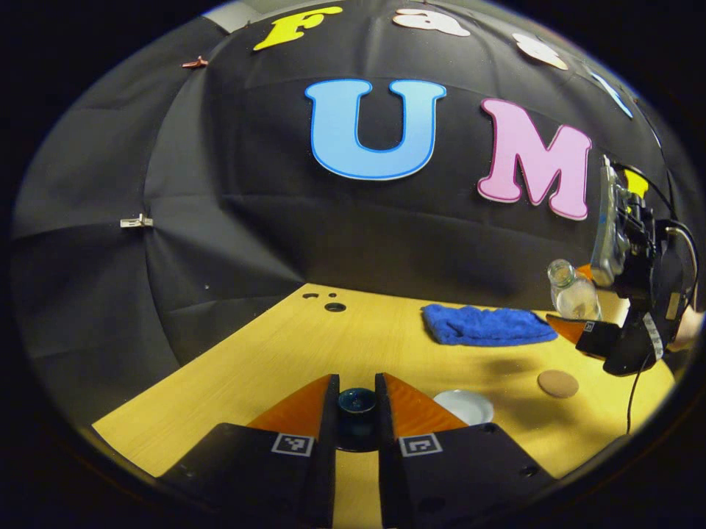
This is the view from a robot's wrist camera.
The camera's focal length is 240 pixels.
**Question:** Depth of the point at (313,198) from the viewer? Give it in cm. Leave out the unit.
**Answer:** 56.2

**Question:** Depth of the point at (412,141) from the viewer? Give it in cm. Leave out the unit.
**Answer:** 44.4

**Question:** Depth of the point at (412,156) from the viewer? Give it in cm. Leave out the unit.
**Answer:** 45.9

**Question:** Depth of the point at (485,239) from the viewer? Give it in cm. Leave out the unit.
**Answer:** 50.8

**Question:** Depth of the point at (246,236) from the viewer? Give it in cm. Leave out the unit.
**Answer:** 64.3

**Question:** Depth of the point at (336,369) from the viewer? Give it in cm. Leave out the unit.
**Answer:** 34.4

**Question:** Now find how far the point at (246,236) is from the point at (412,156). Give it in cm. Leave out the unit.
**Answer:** 52.1

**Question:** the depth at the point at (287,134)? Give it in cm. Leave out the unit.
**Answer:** 49.2

